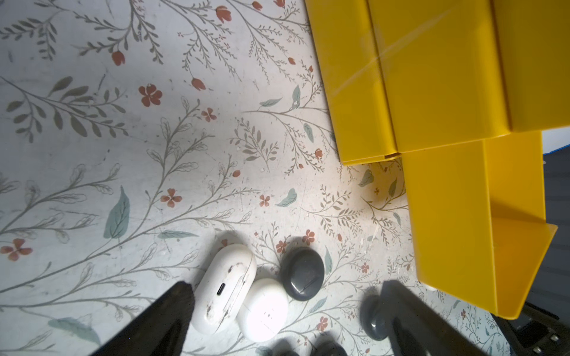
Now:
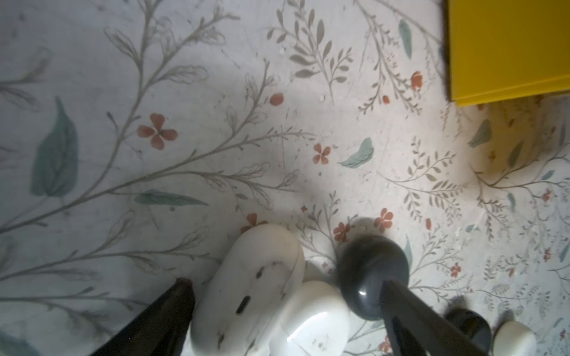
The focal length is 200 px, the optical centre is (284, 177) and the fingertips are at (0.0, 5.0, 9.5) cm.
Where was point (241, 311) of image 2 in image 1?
[220, 293]
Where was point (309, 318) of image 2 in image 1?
[261, 298]
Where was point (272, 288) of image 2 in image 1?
[237, 278]
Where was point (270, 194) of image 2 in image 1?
[235, 227]
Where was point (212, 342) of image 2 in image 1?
[204, 312]
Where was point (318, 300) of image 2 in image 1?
[266, 287]
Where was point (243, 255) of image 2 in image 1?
[219, 263]
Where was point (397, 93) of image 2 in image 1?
[307, 161]
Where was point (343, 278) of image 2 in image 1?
[283, 275]
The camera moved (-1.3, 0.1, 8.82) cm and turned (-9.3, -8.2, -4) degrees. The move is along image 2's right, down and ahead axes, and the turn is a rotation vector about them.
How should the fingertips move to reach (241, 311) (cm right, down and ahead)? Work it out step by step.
In image 1: (220, 293)
Lens distortion: small, but non-square pixels can throw off triangulation
Depth ~ 8.6 cm
Right of the camera ~ -1.8 cm
Down from the camera ~ 5.4 cm
Offset = (right, down, depth) - fingertips = (-1.8, 5.4, 8.6) - (0.0, 5.0, 9.5) = (-1.8, 0.4, -0.9) cm
Between the fingers? yes
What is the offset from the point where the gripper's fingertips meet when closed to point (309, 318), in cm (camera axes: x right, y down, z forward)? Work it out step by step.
In image 1: (261, 298)
Lens distortion: small
With the camera's turn undone = (261, 298) rotated by (9.3, 8.2, 4) degrees = (284, 256)
Disparity in y = 256 - 318 = -62 px
Pixels from centre = 256 - 177 = 79 px
Depth = (focal length * move down - pixels from centre * move ahead) / disparity = (200 * 0.1 - 79 * 8.82) / (-62) = (20 - 696.78) / (-62) = -676.78 / (-62) = 10.9 cm
Right of the camera ~ 1.4 cm
Down from the camera ~ 7.2 cm
Offset = (right, down, depth) - fingertips = (1.4, 7.2, 10.9) - (0.0, 5.0, 9.5) = (1.4, 2.2, 1.4) cm
Between the fingers? no
